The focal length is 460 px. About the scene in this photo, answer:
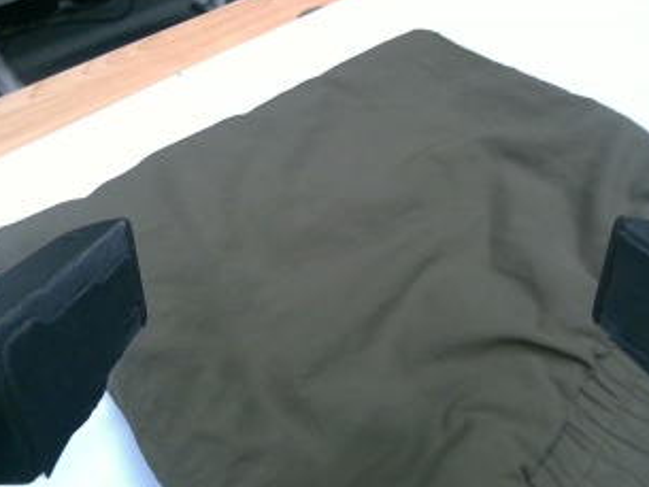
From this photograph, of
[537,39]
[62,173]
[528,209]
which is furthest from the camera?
[537,39]

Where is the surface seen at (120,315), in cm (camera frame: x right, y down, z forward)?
(-3.5, 1.2, 8.0)

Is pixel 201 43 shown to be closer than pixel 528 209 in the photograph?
No

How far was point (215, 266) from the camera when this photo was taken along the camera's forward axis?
7.71 inches

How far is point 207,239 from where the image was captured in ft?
0.669

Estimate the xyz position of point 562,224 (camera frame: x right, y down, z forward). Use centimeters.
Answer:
(10.3, -0.8, 19.7)

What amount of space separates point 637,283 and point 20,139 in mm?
346

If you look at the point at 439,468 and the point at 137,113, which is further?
the point at 137,113

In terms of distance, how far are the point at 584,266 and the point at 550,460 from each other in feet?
0.266

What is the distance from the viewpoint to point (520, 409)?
147 millimetres

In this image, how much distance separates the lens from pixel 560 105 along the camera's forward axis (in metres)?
0.229

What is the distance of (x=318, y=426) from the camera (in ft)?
0.517

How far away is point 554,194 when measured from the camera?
0.207 m

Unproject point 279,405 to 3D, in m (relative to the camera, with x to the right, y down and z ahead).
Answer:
(-0.016, 0.057, 0.163)

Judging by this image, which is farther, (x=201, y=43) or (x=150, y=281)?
(x=201, y=43)

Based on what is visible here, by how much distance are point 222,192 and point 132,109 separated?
0.119 metres

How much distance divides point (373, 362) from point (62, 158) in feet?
0.704

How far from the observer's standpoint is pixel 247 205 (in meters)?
0.219

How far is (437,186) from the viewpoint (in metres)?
0.224

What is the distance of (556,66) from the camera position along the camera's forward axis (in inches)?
12.64

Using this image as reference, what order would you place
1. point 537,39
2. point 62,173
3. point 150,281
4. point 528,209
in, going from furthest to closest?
point 537,39
point 62,173
point 528,209
point 150,281

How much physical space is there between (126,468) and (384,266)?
0.124 metres

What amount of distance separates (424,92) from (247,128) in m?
0.102
